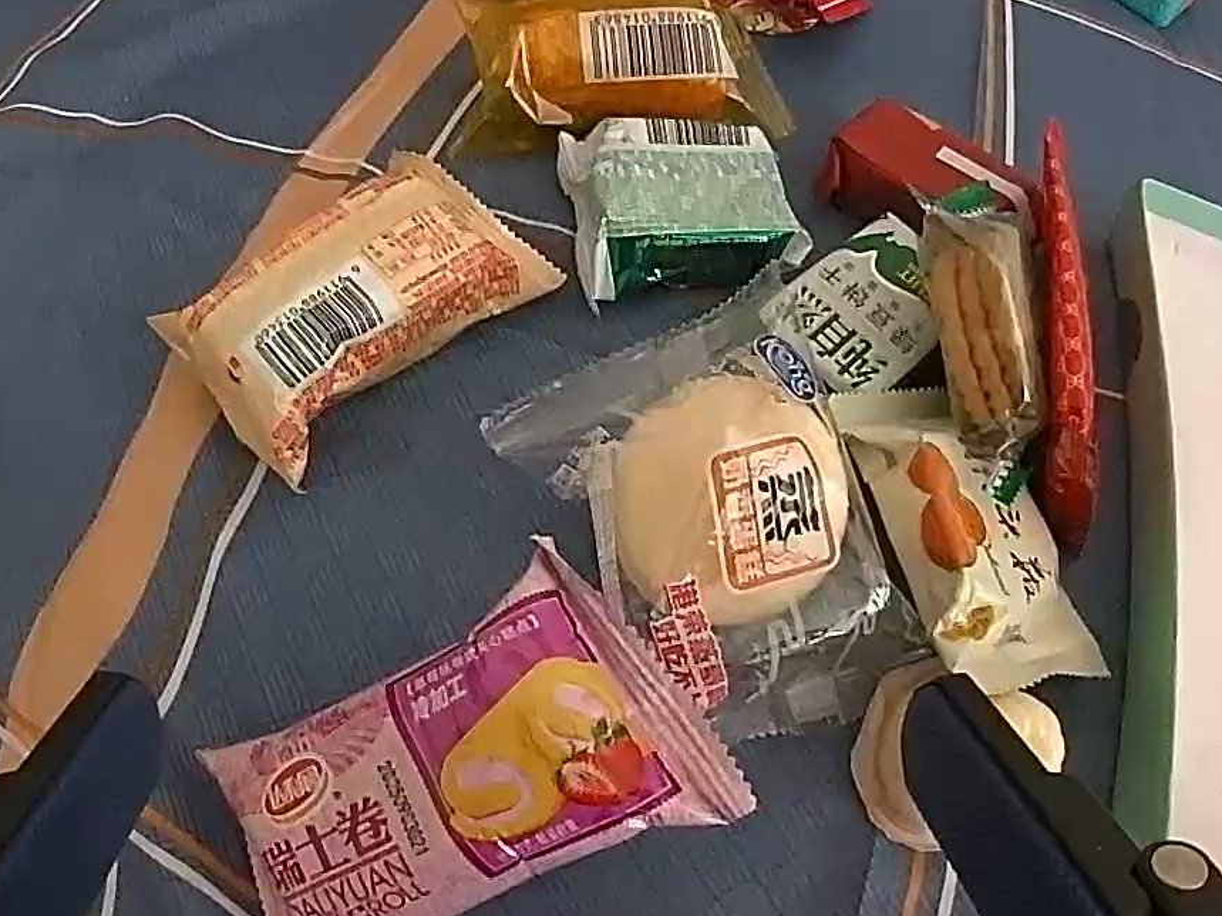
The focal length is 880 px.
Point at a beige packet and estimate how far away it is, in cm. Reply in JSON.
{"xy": [401, 265], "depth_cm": 22.6}
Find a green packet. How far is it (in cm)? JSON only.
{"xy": [670, 199], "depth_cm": 24.4}
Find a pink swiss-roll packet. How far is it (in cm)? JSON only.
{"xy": [544, 740], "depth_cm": 15.1}
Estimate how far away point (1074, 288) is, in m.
0.193
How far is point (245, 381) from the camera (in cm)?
21.4
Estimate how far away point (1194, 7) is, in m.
0.355
